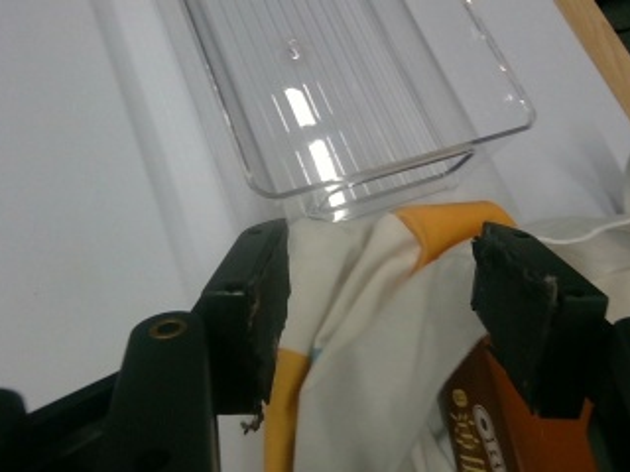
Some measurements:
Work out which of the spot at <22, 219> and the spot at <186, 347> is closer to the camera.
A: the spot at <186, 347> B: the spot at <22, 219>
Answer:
A
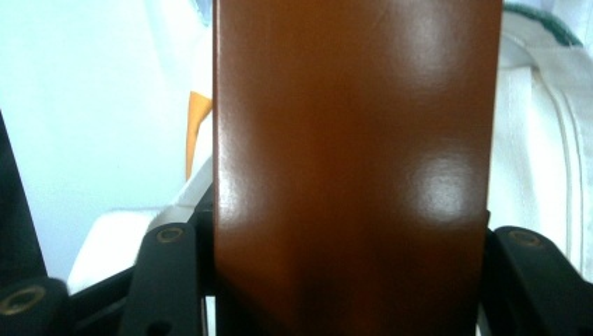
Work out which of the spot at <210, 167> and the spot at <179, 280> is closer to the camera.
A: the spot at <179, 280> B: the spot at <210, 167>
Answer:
A
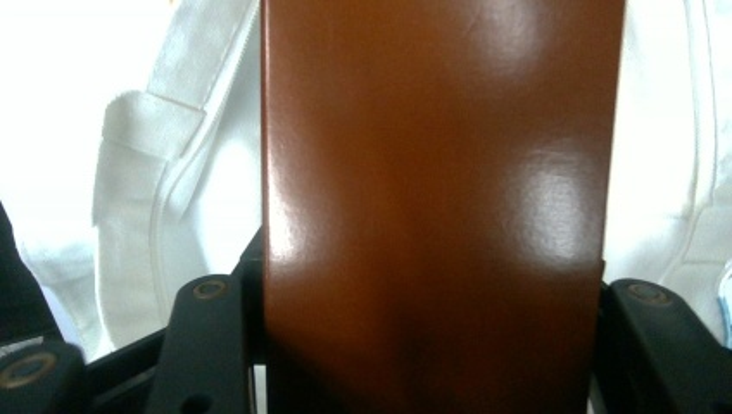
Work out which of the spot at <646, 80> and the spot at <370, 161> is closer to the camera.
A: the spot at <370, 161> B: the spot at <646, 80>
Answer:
A
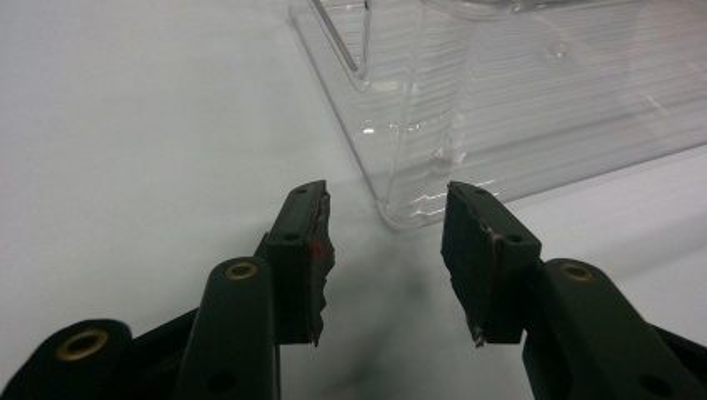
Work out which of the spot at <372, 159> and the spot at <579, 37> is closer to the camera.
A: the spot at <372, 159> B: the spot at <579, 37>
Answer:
A
